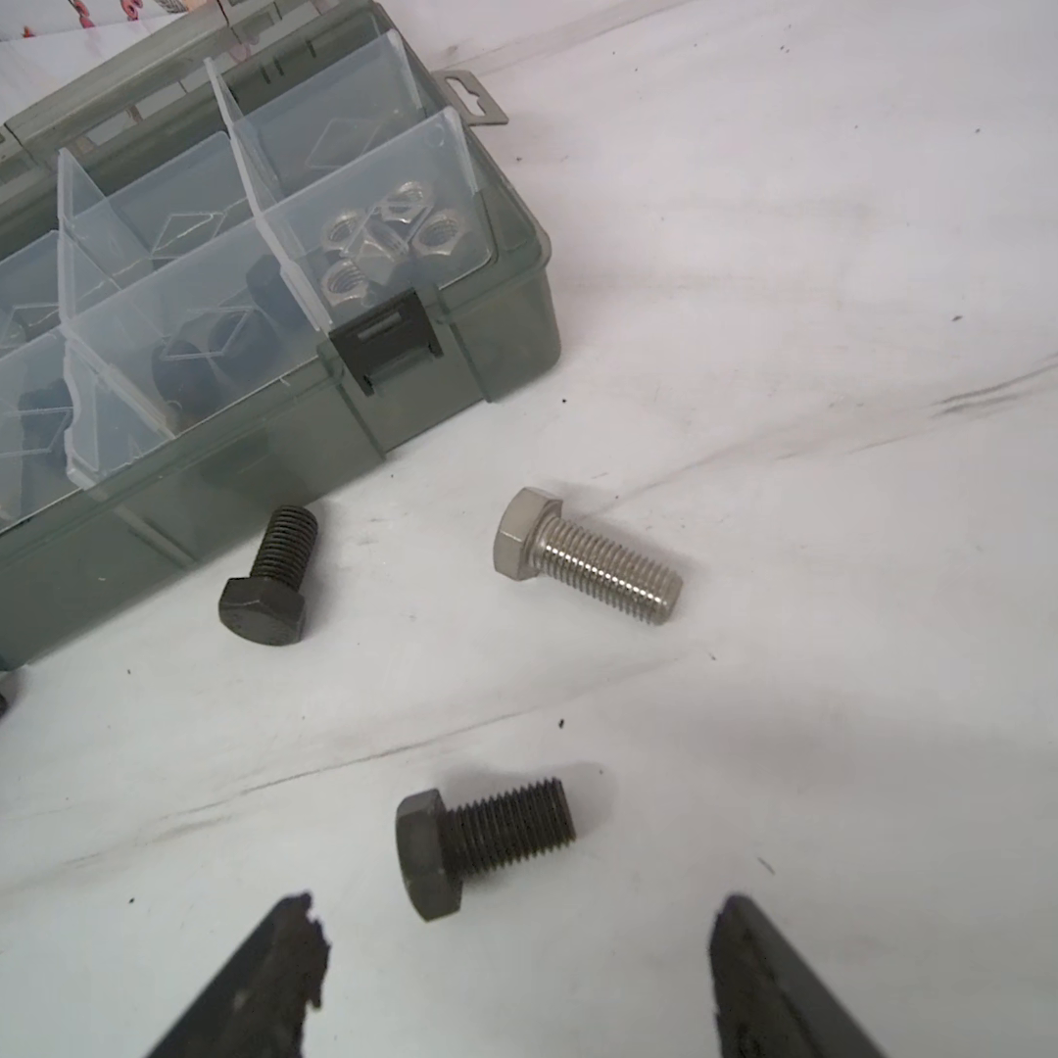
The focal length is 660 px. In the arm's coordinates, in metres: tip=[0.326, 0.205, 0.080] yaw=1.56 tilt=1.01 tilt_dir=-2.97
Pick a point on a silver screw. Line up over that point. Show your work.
Silver screw: at (541, 545)
Where the gripper would land: (580, 939)
Offset right in the picture ≈ -0.002 m
Offset up in the picture ≈ 0.088 m
Picture right, in the arm's axes = (cos(yaw), sin(yaw)) = (cos(1.56), sin(1.56)) = (0.011, 1.000)
Picture up, in the arm's axes = (-sin(yaw), cos(yaw)) = (-1.000, 0.011)
Move = offset right * picture right + offset up * picture up = -0.002 * (0.011, 1.000) + 0.088 * (-1.000, 0.011) = (-0.088, -0.001) m
Goal = tip + move = (0.326, 0.205) + (-0.088, -0.001) = (0.238, 0.204) m
Length of the move = sqrt((-0.088)^2 + (-0.001)^2) = 0.088 m
Lined up before moving (within 0.02 m)? 0.088 >= 0.02, so no
